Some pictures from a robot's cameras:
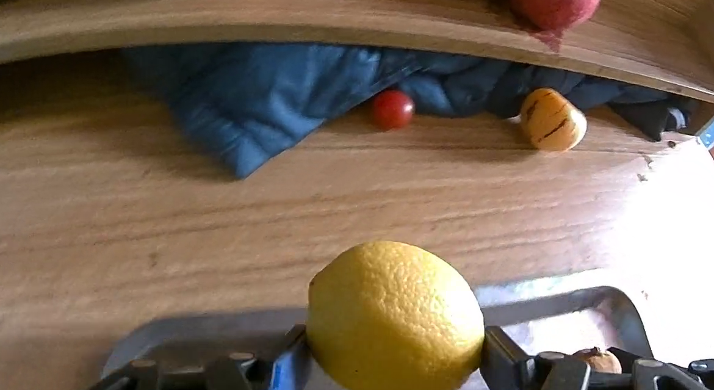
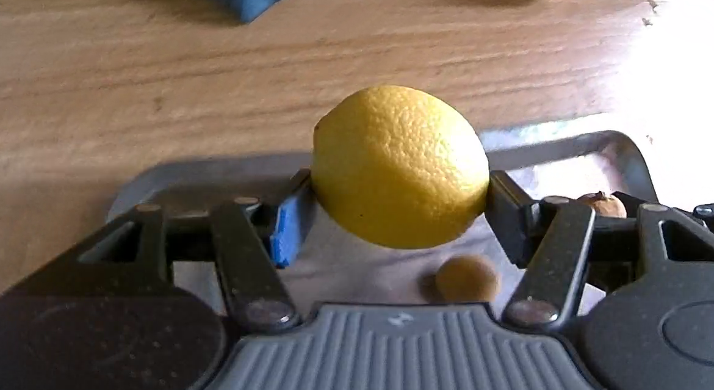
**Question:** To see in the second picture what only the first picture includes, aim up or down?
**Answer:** up

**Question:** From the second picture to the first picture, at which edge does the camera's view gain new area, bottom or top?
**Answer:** top

